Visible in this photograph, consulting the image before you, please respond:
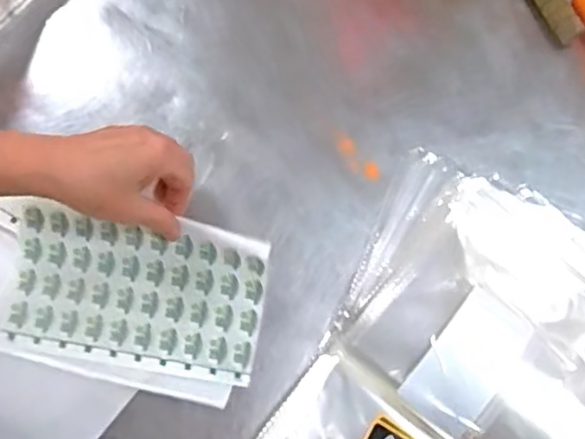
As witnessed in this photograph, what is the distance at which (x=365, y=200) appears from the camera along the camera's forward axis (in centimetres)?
58.5

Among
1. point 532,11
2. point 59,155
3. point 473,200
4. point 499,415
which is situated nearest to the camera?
point 59,155

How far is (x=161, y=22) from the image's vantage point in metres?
0.620

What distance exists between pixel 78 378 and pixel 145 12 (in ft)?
1.138

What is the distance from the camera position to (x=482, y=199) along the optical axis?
1.864 feet

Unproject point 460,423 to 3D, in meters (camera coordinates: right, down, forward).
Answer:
(0.133, 0.162, 0.496)

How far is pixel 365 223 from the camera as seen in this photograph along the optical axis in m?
0.576

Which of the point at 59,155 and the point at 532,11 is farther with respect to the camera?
the point at 532,11

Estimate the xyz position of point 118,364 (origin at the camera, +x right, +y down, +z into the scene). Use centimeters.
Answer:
(-14.2, 11.9, 53.1)

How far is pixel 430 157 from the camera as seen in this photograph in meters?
0.584

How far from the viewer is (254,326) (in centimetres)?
52.9

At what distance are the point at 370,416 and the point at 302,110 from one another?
11.39 inches

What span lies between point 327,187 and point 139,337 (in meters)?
0.212

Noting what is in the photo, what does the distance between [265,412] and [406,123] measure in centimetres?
29.9

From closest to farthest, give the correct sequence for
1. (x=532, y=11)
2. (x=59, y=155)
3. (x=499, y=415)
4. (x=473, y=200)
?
(x=59, y=155)
(x=499, y=415)
(x=473, y=200)
(x=532, y=11)

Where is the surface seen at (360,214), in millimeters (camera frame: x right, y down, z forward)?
(64, -5, 580)

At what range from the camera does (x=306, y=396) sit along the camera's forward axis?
1.701 ft

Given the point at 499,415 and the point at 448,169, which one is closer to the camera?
the point at 499,415

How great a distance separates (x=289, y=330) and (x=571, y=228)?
0.285 metres

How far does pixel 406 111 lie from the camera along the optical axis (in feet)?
2.003

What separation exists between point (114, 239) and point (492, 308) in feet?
1.045

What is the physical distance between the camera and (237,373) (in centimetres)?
53.0

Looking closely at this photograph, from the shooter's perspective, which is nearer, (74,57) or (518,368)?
(518,368)
